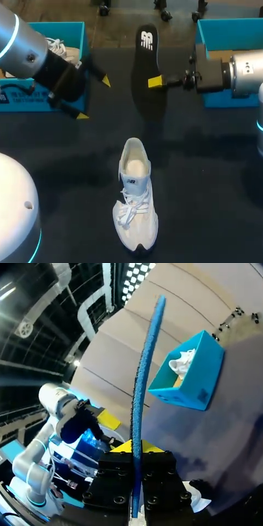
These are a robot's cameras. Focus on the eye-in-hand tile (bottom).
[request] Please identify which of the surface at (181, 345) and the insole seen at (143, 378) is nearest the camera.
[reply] the insole seen at (143, 378)
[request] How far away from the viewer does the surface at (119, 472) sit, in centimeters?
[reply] 6.5 cm
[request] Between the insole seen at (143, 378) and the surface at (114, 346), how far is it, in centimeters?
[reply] 183.1 cm
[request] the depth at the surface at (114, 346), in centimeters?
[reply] 172.4 cm
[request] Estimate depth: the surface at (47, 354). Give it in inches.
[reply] 146.7 in
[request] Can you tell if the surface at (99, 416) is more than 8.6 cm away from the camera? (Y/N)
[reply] Y
